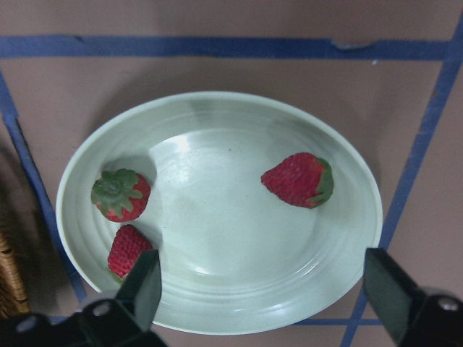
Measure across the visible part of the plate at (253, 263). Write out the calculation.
True span ≈ 18.6 cm
Edges: (56, 213), (381, 213)
Apparent span = 381 - 56 = 325 px
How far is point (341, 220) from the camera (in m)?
0.217
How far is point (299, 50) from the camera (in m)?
0.168
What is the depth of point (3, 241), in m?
0.198
